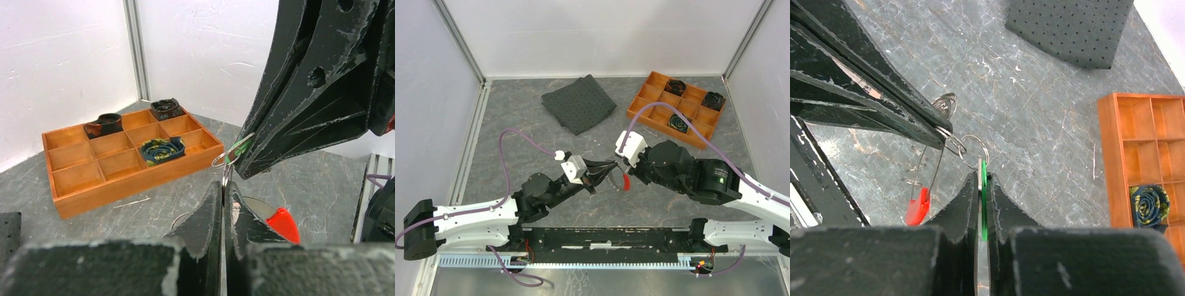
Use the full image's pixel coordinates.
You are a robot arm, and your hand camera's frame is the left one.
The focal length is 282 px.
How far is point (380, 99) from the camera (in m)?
0.14
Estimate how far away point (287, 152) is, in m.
0.17
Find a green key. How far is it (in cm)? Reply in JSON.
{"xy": [242, 146], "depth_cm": 16.2}
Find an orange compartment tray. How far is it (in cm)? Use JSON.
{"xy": [118, 181], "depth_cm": 52.7}
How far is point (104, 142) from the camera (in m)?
0.65
